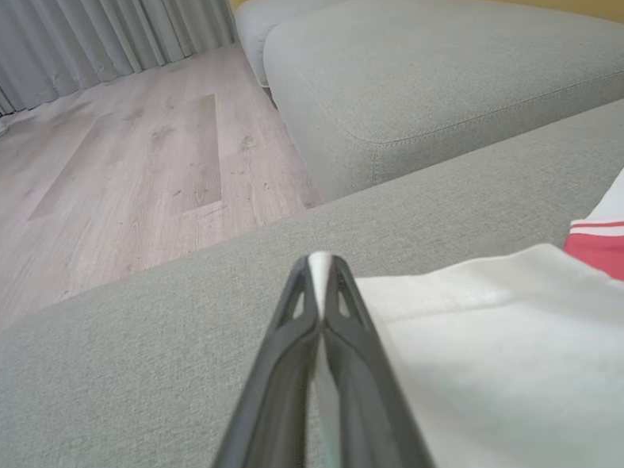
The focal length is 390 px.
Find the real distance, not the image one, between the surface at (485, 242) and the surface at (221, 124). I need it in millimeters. 1578mm.
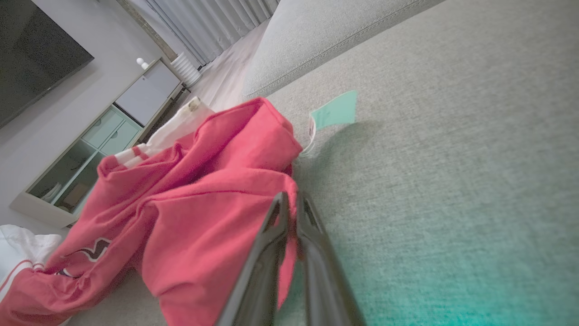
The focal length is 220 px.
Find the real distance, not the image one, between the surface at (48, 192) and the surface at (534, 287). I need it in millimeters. 2349mm.
